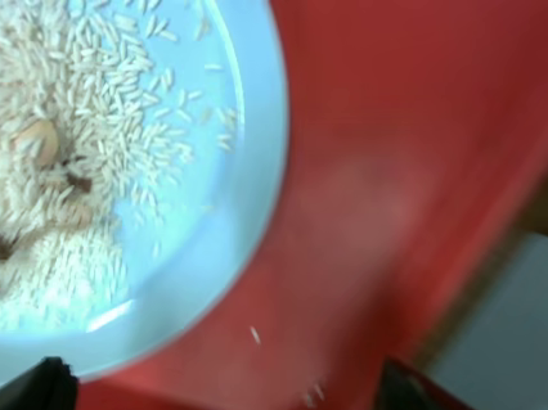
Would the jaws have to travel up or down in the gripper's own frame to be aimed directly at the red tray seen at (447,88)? It's up in the gripper's frame.
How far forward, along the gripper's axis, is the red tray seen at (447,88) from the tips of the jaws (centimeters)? Approx. 11.9 cm.
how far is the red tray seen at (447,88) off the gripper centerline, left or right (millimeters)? Roughly 97 mm right.
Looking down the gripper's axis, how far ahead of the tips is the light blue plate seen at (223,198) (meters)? About 0.083 m.
